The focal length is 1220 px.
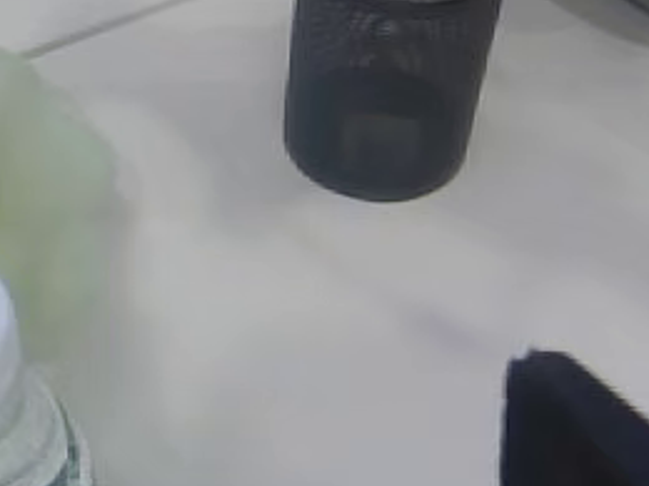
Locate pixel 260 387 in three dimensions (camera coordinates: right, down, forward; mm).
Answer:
(-23, 51, 443)

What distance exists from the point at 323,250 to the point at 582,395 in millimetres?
378

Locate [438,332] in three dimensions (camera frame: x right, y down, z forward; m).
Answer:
(0.041, 0.033, 0.467)

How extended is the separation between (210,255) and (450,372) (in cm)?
10.1

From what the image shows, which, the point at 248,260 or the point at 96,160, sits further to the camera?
the point at 248,260

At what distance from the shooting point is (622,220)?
515 mm

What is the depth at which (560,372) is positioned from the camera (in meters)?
0.117

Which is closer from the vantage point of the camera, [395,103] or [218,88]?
[395,103]

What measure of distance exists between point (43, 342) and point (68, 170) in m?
0.071

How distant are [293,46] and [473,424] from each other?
16.2 centimetres

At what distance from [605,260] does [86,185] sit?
0.207 m

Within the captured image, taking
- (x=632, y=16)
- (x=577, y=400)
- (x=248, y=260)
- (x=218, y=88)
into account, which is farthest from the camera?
(x=632, y=16)

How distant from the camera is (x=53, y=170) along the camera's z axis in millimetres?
445

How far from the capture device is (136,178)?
50.6 centimetres

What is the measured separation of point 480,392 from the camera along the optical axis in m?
0.451

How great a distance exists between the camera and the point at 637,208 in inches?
20.48

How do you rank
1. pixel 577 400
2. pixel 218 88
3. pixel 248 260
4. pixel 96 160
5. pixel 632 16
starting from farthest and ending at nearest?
pixel 632 16
pixel 218 88
pixel 248 260
pixel 96 160
pixel 577 400

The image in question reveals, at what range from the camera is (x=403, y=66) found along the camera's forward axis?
1.499ft

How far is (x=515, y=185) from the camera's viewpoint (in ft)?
1.716

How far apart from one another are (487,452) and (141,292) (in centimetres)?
13.8

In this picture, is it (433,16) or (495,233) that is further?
(495,233)

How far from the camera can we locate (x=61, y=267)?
0.423 metres

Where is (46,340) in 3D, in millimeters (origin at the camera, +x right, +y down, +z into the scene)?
(-91, 32, 400)
